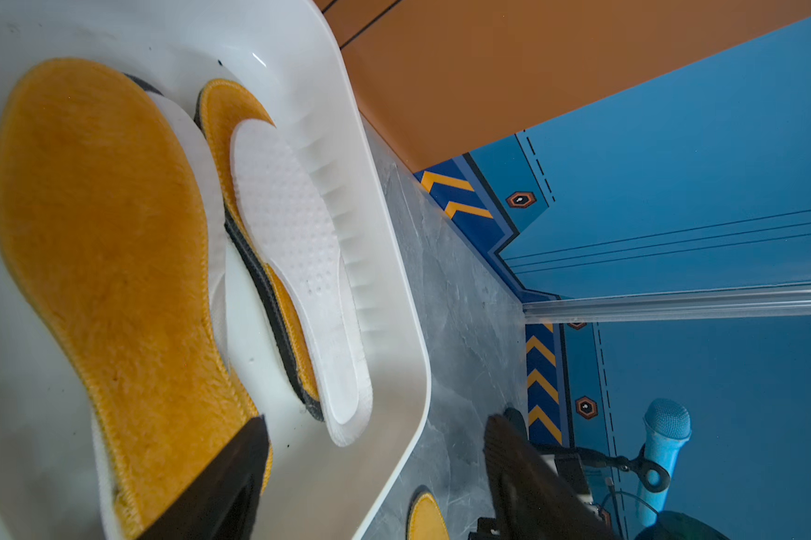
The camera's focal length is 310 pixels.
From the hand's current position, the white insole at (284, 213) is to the left.
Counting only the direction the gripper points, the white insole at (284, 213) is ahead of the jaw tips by 0.157 metres.
